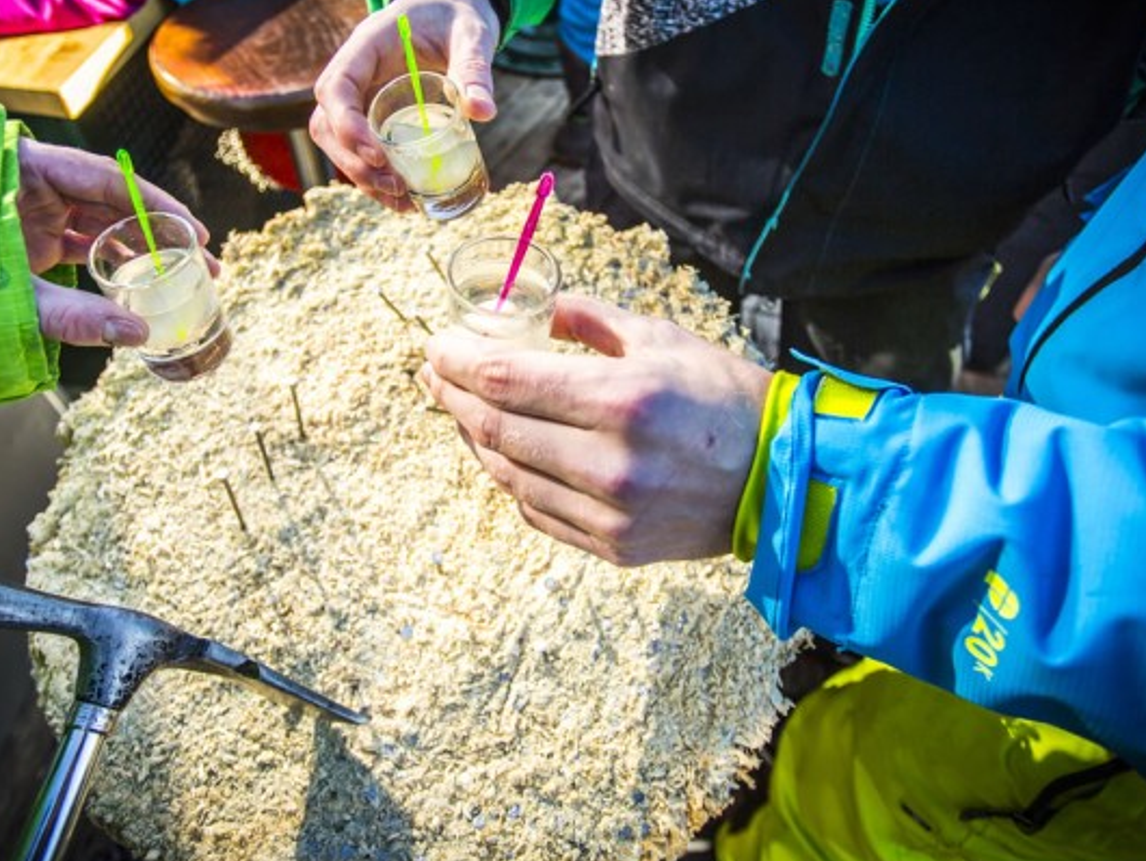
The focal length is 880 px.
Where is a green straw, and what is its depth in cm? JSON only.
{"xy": [139, 206], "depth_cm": 40.4}
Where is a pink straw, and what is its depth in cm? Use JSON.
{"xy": [526, 236], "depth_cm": 36.3}
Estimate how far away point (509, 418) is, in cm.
32.4
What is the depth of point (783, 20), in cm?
43.4
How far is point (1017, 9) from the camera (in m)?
0.406
